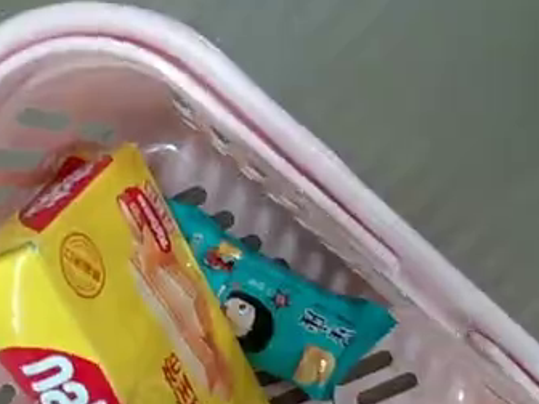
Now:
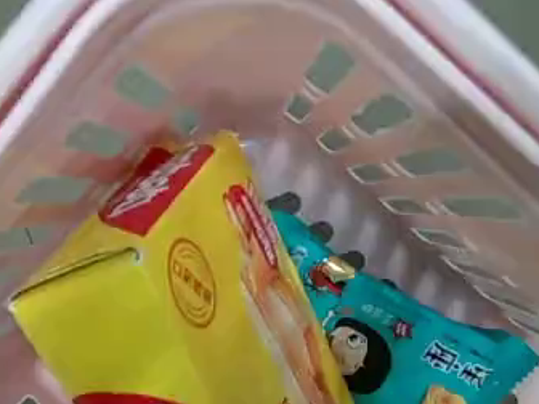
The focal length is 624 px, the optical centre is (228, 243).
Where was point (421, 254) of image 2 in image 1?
[306, 237]
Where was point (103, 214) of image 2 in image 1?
[22, 213]
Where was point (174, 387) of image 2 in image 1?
[67, 341]
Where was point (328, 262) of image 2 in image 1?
[220, 246]
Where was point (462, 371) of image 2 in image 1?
[330, 332]
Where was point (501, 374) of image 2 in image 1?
[362, 334]
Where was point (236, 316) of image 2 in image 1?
[123, 289]
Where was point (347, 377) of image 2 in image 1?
[239, 339]
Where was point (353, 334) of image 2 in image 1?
[242, 304]
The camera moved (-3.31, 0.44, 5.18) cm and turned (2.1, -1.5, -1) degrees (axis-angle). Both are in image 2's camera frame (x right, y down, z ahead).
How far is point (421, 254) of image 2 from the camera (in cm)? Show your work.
In image 1: (306, 237)
Lens distortion: small
With the camera's turn undone = (306, 237) rotated by (-2.1, 1.5, 1) degrees = (323, 261)
Shift in x = 323 − 421 = -98 px
Pixels from centre = 323 − 228 = 95 px
Depth = (focal length × move right − pixels from centre × move ahead) / shift = (624 × (-3.31) − 95 × 5.18) / (-98) = (-2065.44 − 492.1) / (-98) = -2557.54 / (-98) = 26.1 cm
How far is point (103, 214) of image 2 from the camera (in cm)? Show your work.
In image 1: (22, 213)
Lens distortion: small
With the camera's turn undone = (22, 213) rotated by (-2.1, 1.5, 1) degrees = (41, 233)
Shift in x = 41 − 103 = -62 px
Pixels from centre = 41 − 228 = -187 px
Depth = (focal length × move right − pixels from centre × move ahead) / shift = (624 × (-3.31) − (-187) × 5.18) / (-62) = (-2065.44 − (-968.66)) / (-62) = -1096.78 / (-62) = 17.7 cm
